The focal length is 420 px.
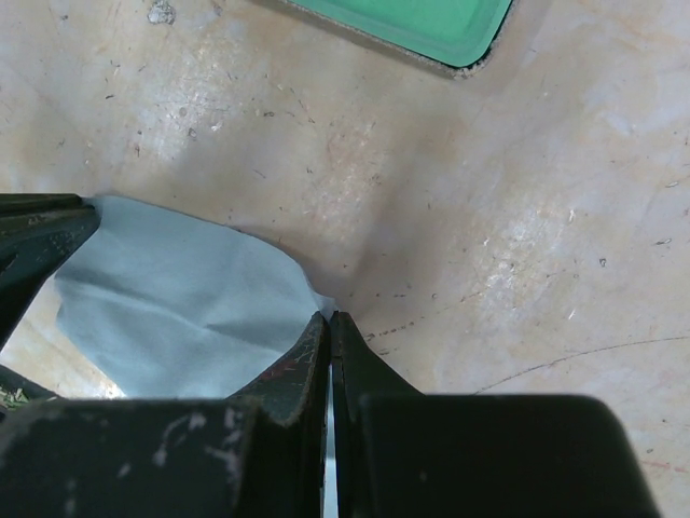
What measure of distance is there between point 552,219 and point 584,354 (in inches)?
1.90

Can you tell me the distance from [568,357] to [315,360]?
0.095m

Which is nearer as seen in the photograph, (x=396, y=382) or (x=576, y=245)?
(x=396, y=382)

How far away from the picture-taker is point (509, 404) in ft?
0.112

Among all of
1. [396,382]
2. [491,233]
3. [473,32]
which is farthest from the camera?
[491,233]

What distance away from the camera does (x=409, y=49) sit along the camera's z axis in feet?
0.370

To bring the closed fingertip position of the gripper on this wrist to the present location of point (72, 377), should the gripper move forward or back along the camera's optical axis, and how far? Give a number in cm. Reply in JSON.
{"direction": "forward", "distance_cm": 3.3}

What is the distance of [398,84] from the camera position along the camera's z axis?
0.130m

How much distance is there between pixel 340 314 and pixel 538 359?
0.231 ft

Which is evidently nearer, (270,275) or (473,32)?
(473,32)

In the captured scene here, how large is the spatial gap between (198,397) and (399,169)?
11.4cm

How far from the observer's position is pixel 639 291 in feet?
0.438

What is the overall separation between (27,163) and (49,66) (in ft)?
0.122

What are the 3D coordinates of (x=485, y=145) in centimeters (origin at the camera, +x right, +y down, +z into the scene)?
(4.4, -3.6, 13.0)

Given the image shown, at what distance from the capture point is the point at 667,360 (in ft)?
0.451

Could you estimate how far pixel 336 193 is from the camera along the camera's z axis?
142 mm

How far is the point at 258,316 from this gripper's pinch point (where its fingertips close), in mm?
28

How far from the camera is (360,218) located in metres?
0.143

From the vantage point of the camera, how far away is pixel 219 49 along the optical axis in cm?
13.7

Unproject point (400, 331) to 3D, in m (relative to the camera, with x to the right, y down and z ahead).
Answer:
(0.020, 0.025, 0.151)

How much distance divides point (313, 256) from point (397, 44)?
72 millimetres

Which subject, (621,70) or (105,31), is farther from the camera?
(105,31)

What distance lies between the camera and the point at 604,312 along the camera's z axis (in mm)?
137

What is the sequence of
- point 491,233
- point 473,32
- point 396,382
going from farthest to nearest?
1. point 491,233
2. point 473,32
3. point 396,382

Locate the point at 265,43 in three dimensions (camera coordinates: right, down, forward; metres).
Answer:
(-0.025, -0.070, 0.134)

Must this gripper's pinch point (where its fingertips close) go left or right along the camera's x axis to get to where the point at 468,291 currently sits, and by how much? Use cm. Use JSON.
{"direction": "right", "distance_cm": 4.6}

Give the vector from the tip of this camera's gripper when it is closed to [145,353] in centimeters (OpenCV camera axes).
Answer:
(-7.4, 1.5, 1.4)
